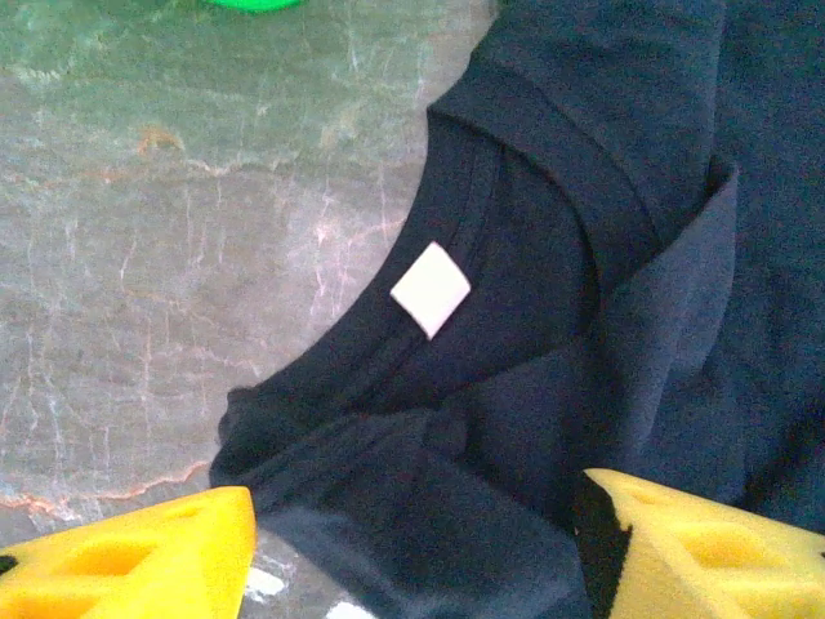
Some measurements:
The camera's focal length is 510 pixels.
the small white label at pixel 433,286 physical width: 0.9 inches.
depth reading for the navy cloth: 7.3 inches.
